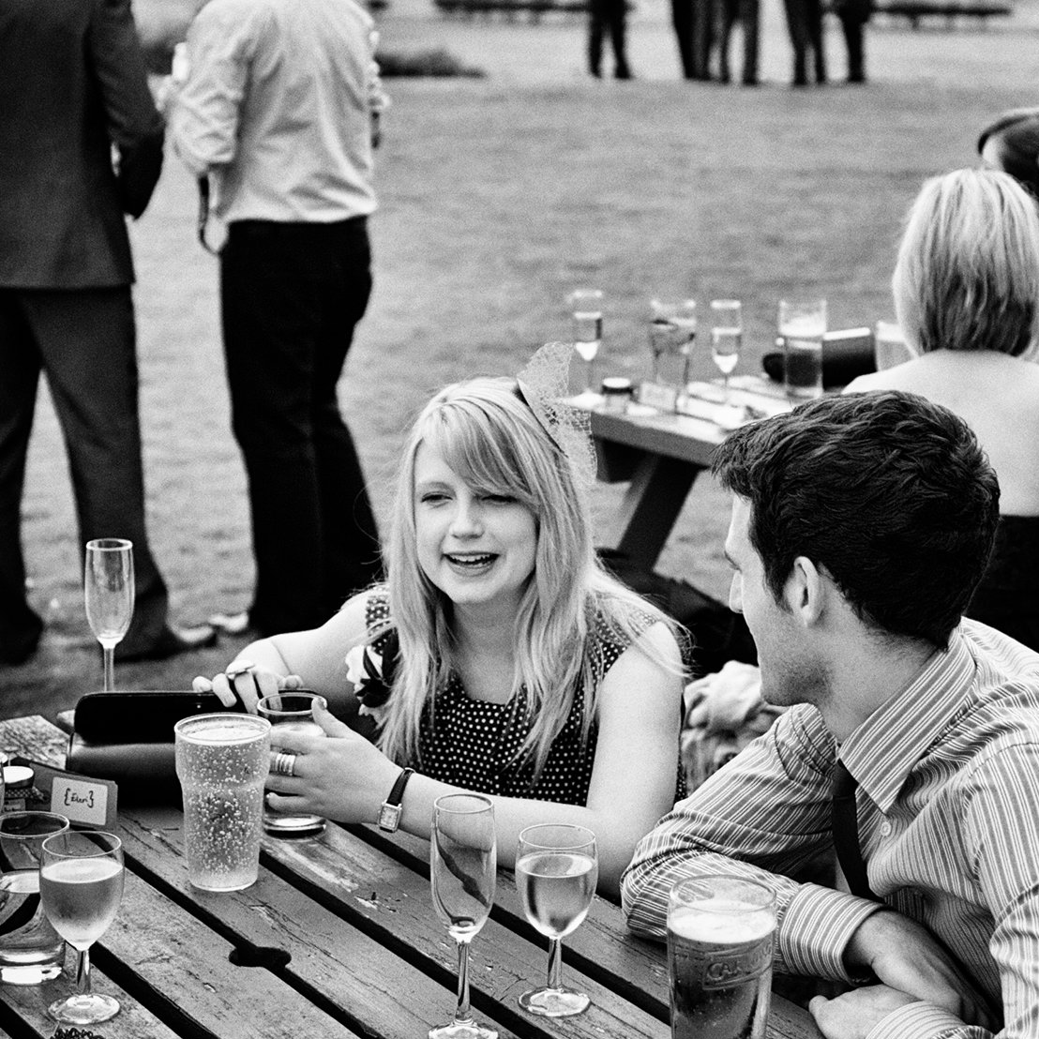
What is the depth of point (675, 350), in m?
4.234
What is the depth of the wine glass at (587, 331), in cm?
438.3
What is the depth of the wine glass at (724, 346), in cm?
436.7
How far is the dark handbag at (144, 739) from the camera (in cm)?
227.3
